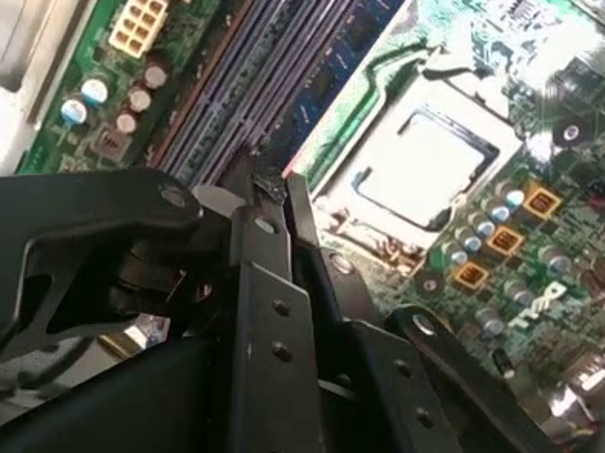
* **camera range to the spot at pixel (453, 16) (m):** 0.190
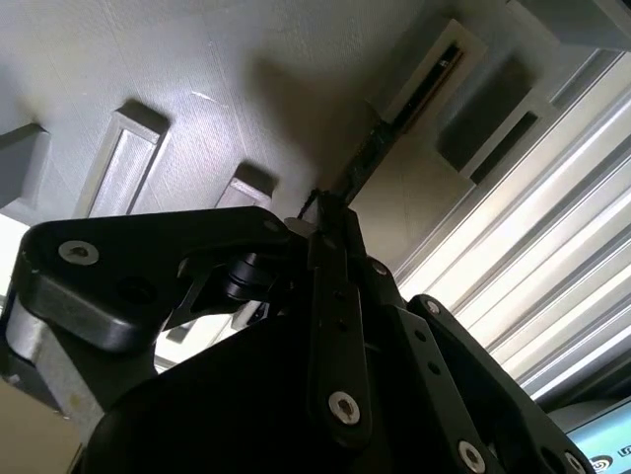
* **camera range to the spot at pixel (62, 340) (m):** 0.065
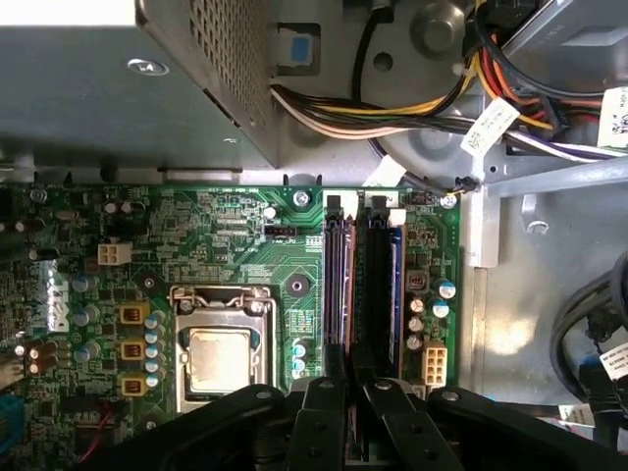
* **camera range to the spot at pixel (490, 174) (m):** 0.195
